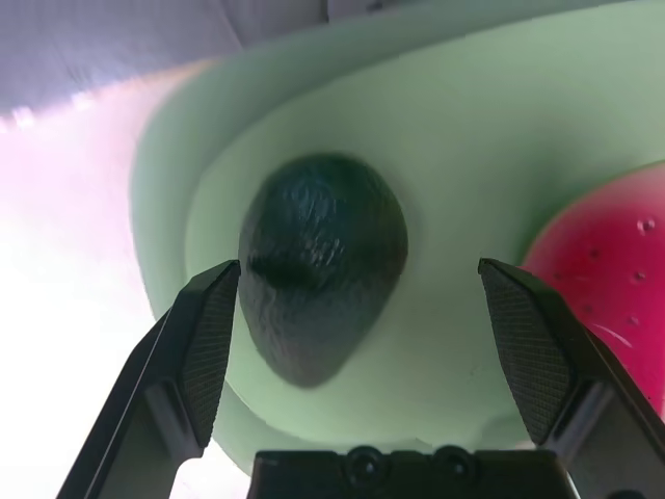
Give the depth of pixel 54,93 relative to the camera. Report lengths in inches. A rough figure will do.
6 inches.
How far does the camera sit from pixel 505,307 in inches? A rough figure will do.
4 inches.
camera to pixel 366,130 distance pls
Report lengths in inches. A rough figure will do.
7 inches.
Does the gap between the lens and pixel 617,166 exceed 18 inches? Answer yes or no.
No.
Not the pixel distance, the real one: how far is pixel 434,45 from pixel 89,229 in inches? A rough figure will do.
6 inches.
Please tell me the depth of pixel 434,45 as seen from the camera. Report lengths in inches. A rough figure will do.
6 inches.
